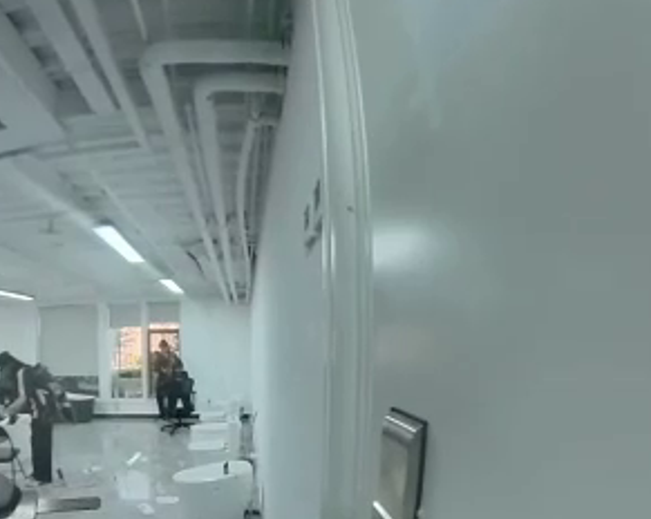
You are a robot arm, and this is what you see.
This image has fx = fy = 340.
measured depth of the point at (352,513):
35.7 cm.
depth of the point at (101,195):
266.3 cm.
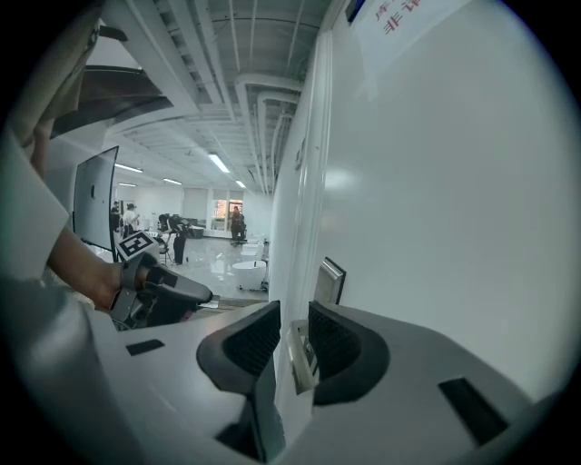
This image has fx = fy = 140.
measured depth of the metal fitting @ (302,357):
16.6 cm.
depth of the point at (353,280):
16.4 cm.
